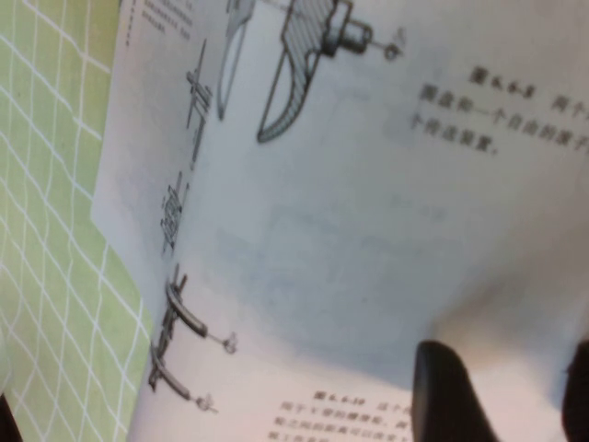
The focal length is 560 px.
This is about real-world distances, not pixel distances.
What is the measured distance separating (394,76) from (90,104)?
0.27m

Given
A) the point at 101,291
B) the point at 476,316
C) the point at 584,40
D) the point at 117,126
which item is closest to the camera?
the point at 584,40

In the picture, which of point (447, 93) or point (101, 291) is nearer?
point (447, 93)

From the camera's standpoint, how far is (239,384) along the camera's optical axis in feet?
0.43

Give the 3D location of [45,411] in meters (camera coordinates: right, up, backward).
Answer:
(-0.200, -0.144, -0.456)

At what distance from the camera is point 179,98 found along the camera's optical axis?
22.3 centimetres

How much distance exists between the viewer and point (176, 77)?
8.76 inches

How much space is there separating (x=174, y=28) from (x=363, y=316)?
0.15 metres

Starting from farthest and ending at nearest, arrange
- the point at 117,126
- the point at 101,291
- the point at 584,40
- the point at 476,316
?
the point at 101,291
the point at 117,126
the point at 476,316
the point at 584,40

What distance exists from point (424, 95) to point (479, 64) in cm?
1.1

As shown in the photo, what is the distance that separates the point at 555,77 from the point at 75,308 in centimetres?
35.1

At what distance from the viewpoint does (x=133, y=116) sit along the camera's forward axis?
10.30 inches

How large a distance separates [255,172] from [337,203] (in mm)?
18

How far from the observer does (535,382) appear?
4.96 inches

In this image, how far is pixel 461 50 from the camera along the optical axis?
101 mm

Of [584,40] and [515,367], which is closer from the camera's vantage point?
[584,40]

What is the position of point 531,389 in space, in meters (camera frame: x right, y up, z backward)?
(0.054, -0.035, -0.127)

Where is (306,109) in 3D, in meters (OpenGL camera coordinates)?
(0.003, 0.024, -0.108)

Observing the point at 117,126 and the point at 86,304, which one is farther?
the point at 86,304

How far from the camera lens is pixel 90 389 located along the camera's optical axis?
1.231ft

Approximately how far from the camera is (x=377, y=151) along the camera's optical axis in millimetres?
108

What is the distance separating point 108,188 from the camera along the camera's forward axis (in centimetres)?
29.7

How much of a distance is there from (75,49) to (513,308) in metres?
0.30
